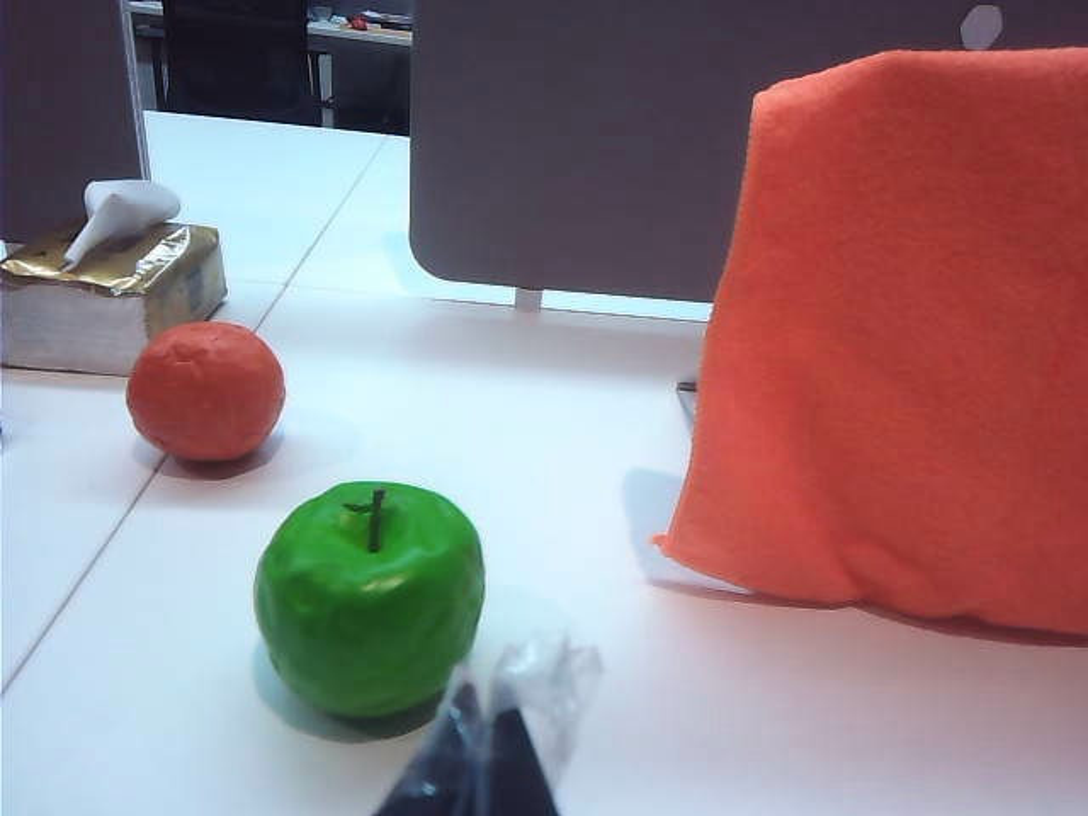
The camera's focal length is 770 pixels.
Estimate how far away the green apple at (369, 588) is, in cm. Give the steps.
Physical size ≈ 8.2 cm
Opposite edges: (369, 481), (369, 718)
Size in the image = 718 − 481 = 237 px
Distance = focal length × physical size / size in the image = 770 × 8.2 / 237 = 26.6 cm
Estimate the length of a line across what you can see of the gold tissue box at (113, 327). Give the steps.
Physical size ≈ 8.3 cm
Opposite edges: (108, 248), (117, 375)
Size in the image = √((117 − 108)² + (375 − 248)²) = 127 px
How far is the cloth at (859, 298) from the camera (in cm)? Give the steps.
Physical size ≈ 23.5 cm
Opposite edges: (859, 60), (859, 604)
Size in the image = 604 − 60 = 544 px
Distance = focal length × physical size / size in the image = 770 × 23.5 / 544 = 33.3 cm
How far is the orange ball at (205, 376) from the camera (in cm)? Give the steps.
Physical size ≈ 7.1 cm
Opposite edges: (205, 322), (205, 463)
Size in the image = 463 − 322 = 141 px
Distance = focal length × physical size / size in the image = 770 × 7.1 / 141 = 38.8 cm
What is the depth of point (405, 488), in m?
0.290
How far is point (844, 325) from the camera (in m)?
0.309
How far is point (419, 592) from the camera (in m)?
0.252
